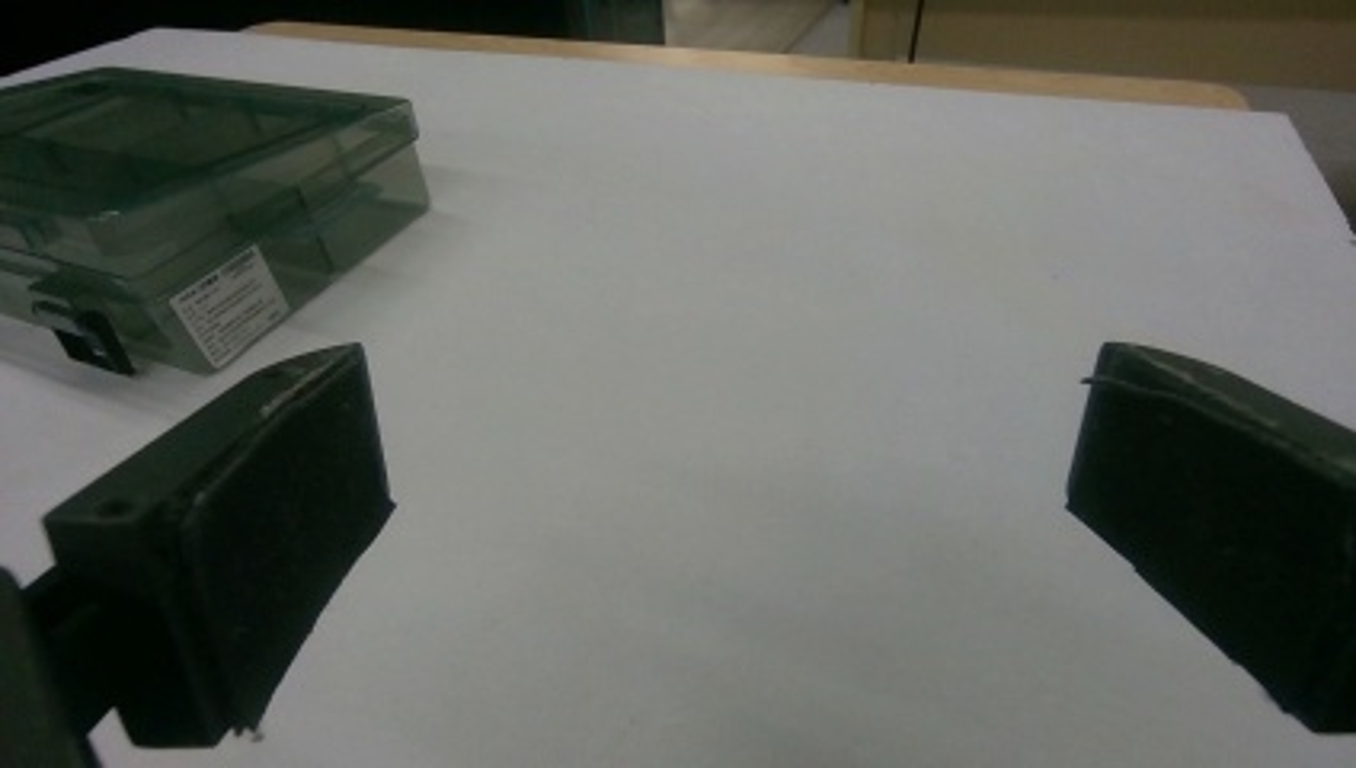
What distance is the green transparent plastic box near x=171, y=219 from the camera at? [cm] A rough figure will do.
23

